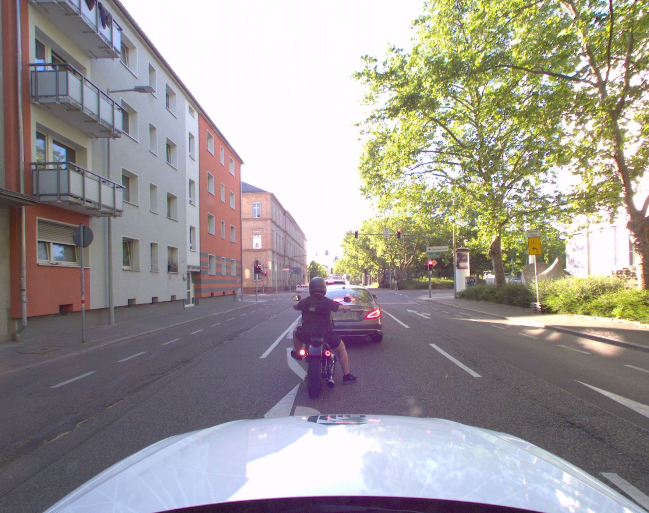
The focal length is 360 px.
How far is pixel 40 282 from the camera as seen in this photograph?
1038 centimetres

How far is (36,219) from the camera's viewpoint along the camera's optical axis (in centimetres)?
1045

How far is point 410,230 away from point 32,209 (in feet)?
152

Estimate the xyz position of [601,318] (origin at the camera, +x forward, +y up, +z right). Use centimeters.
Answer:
(1156, -204, 924)

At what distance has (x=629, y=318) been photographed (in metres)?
10.5

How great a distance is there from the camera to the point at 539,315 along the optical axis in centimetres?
1368

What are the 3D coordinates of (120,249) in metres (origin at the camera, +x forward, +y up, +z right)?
(14.33, 0.24, -8.03)

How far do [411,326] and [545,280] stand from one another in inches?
327

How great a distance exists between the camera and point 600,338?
8925 mm

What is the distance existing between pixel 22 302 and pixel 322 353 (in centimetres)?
950

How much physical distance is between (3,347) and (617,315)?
57.1 feet

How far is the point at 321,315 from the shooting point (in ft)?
16.0

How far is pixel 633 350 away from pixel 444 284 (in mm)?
44860

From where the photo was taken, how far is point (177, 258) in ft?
63.6

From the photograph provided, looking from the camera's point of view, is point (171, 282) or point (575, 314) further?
point (171, 282)

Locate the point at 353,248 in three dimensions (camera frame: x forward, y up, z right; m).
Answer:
(77.27, 1.59, 6.45)

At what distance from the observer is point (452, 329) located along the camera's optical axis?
10.8 meters

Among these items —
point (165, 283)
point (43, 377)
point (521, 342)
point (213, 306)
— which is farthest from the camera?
point (213, 306)

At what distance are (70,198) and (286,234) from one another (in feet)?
169

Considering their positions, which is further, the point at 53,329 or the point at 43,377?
the point at 53,329

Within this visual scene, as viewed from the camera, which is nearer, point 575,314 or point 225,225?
point 575,314

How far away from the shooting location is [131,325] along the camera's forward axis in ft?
43.5

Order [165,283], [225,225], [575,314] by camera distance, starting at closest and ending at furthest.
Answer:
[575,314], [165,283], [225,225]
